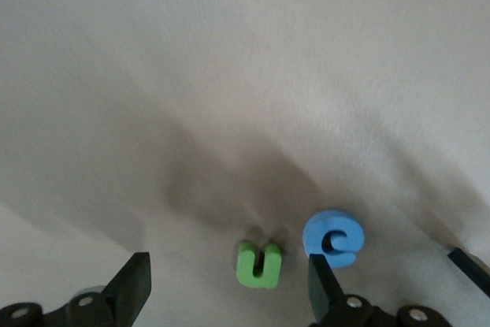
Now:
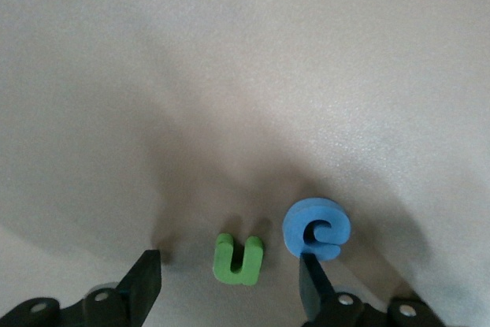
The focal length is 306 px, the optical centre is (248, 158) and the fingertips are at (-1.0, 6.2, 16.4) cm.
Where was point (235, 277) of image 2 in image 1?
[256, 281]
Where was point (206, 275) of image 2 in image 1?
[230, 280]
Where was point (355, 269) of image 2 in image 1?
[371, 277]
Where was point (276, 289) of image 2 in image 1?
[295, 292]
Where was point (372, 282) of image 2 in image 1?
[387, 290]
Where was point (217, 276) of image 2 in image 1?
[240, 281]
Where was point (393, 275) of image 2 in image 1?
[408, 284]
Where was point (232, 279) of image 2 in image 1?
[254, 283]
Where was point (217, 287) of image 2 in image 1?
[241, 291]
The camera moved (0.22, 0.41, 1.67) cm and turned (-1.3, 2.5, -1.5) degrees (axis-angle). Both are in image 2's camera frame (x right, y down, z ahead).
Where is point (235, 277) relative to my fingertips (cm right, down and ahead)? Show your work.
Match in image 1: (256, 281)
Lens distortion: small
With the camera's turn undone = (256, 281) rotated by (1.3, -2.5, 1.5) degrees = (240, 273)
Disparity in x = 240 - 235 = 5 px, too small to triangulate
Depth by eye ~ 14.5 cm
Right of the camera = (x - centre x) * depth / focal length = (235 - 248) * 14.5 / 306 = -0.6 cm
Down from the camera = (y - centre y) * depth / focal length = (277 - 158) * 14.5 / 306 = 5.6 cm
From the fingertips = (right, down, depth) - fingertips = (-0.6, 5.6, 14.5) - (-1.0, 6.2, 16.4) = (0.4, -0.6, -1.9) cm
Would closing now pinch that exact spot? yes
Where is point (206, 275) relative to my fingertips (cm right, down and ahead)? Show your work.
Match in image 1: (230, 280)
Lens distortion: small
With the camera's turn undone = (230, 280) rotated by (1.3, -2.5, 1.5) degrees = (214, 272)
Disparity in x = 214 - 206 = 8 px, too small to triangulate
Depth by eye ~ 15.5 cm
Right of the camera = (x - centre x) * depth / focal length = (206 - 248) * 15.5 / 306 = -2.1 cm
Down from the camera = (y - centre y) * depth / focal length = (275 - 158) * 15.5 / 306 = 5.9 cm
From the fingertips = (right, down, depth) - fingertips = (-2.1, 5.9, 15.5) - (-1.0, 6.2, 16.4) = (-1.1, -0.3, -0.9) cm
Would closing now pinch that exact spot? yes
